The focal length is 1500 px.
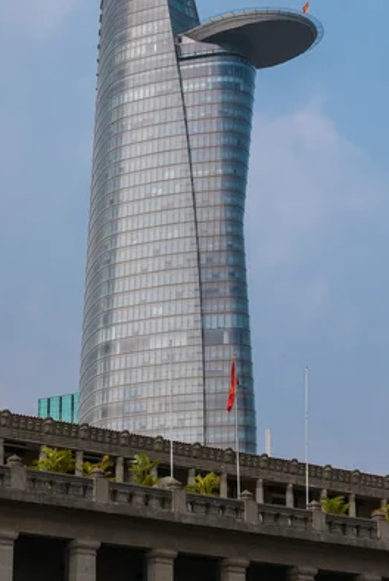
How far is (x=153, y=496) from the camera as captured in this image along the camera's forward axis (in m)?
60.7

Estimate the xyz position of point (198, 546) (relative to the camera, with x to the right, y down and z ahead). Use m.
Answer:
(0.15, 10.47, 61.51)

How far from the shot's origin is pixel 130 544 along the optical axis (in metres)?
59.6

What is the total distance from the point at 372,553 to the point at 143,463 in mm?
10982

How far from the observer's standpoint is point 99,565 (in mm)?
61142

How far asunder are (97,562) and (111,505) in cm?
379

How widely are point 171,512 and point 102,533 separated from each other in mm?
3120

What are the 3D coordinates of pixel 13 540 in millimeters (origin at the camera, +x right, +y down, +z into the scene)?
(-6792, 9399, 56426)

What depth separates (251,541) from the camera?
63222mm

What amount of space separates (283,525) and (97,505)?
9781mm

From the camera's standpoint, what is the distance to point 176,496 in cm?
6090

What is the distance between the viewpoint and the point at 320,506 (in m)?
67.5

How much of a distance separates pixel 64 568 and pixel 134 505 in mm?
3818

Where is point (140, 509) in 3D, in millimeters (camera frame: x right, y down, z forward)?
(-2134, 8678, 59489)

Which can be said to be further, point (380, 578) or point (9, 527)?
point (380, 578)

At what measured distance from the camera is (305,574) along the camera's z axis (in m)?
64.6

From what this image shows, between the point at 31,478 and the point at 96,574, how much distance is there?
6.47 m

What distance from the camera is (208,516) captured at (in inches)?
2420

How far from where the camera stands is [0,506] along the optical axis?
56055 mm
